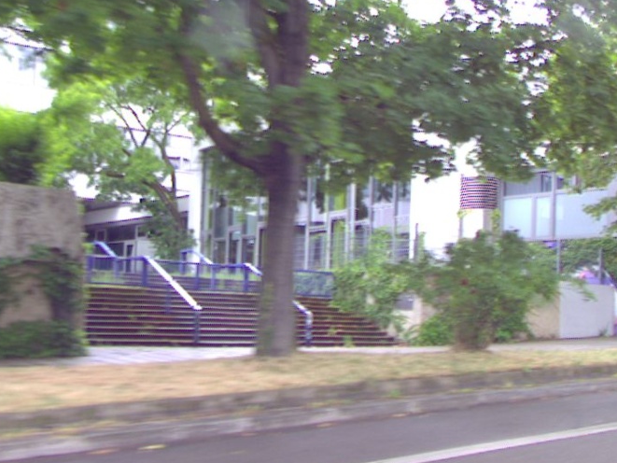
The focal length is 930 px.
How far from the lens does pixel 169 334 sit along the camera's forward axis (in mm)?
22968

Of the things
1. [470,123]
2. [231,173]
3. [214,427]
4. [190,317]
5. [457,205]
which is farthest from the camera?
[457,205]

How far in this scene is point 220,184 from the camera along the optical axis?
1752 cm

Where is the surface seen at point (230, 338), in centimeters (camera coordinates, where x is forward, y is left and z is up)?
(2394, 207, -267)

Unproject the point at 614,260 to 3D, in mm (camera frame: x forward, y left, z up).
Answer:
(31379, -9767, -959)

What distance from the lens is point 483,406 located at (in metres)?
11.9

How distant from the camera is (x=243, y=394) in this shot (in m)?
10.2

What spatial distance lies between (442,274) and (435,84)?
3057 mm

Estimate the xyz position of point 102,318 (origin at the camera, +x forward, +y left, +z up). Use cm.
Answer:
(2279, 520, -211)

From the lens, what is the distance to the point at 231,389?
406 inches

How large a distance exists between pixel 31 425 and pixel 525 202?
28.3 meters

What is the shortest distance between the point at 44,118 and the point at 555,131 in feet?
37.2

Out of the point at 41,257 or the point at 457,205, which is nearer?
the point at 41,257

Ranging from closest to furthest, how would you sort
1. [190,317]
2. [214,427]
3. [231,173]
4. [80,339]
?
[214,427] → [231,173] → [80,339] → [190,317]

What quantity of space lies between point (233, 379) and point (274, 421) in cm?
137

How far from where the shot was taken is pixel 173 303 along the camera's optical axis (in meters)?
25.2

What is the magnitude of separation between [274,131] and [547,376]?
5950mm

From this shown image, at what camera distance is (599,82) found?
1522 cm

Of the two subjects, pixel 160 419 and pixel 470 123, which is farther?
pixel 470 123

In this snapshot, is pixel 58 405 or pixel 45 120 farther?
pixel 45 120

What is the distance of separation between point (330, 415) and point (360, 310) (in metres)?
18.4

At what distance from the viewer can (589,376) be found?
49.4 feet

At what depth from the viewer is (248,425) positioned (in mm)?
9418
